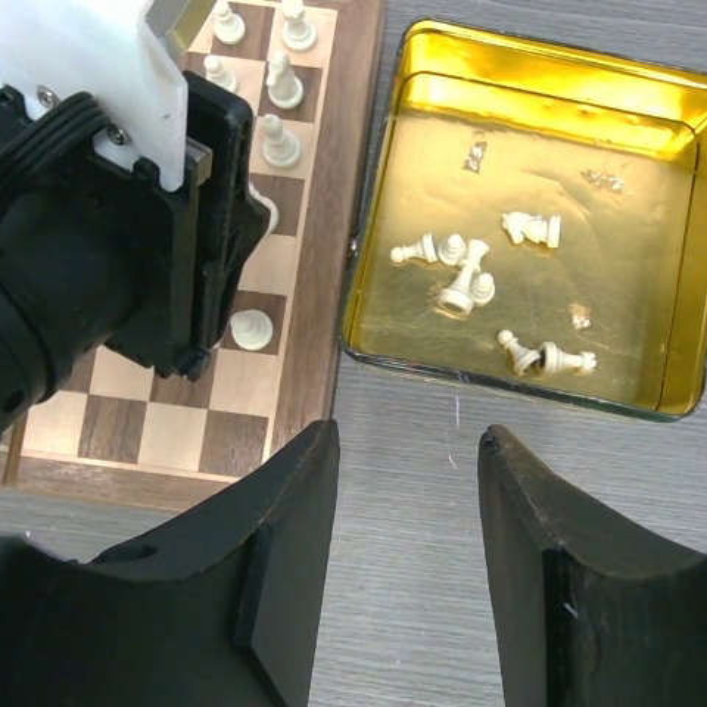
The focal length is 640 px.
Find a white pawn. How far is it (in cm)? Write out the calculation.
Position in the image: (283, 81)
Opposite edges: (270, 59), (293, 106)
Apparent size = √((293 − 270)² + (106 − 59)²) = 52 px
True size ≈ 2.7 cm
Distance = focal length × true size / apparent size = 640 × 2.7 / 52 = 33.2 cm
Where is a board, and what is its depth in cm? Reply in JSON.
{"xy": [140, 438], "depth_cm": 31.0}
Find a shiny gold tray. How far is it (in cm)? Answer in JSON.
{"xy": [542, 128], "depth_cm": 35.4}
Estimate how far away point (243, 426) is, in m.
0.312
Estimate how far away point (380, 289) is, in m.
0.342
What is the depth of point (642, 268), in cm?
34.6
